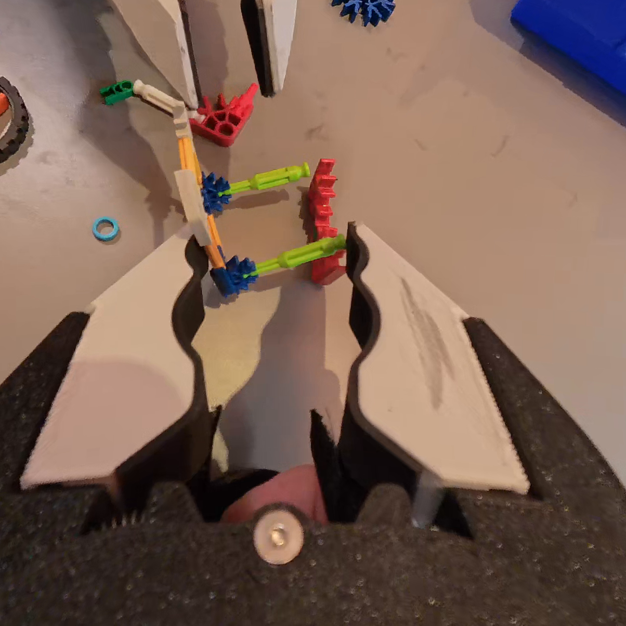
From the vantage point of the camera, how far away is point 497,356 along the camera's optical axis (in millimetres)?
88

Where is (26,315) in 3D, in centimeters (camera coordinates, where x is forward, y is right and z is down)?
(14.1, -10.2, 0.0)

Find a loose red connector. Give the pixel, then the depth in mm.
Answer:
(222, 118), 176 mm

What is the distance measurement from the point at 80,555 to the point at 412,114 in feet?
0.732

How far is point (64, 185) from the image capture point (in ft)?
0.502

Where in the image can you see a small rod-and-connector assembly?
[214,197]

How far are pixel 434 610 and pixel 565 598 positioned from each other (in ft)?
0.058

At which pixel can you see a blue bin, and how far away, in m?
[625,40], 0.221 m

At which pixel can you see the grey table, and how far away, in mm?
(484, 256), 206 mm

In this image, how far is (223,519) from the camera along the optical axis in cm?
12.2

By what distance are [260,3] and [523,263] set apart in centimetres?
16.8

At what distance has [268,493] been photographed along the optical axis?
11.0 centimetres

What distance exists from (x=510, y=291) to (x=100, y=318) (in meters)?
0.182

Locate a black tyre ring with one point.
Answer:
(20, 117)

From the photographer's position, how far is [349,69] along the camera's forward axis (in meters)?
0.207

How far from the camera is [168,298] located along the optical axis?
9.4 centimetres

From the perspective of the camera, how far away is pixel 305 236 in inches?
7.08

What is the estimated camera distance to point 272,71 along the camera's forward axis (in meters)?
0.119

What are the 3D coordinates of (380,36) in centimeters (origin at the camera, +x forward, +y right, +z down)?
(21.8, 3.6, -15.2)
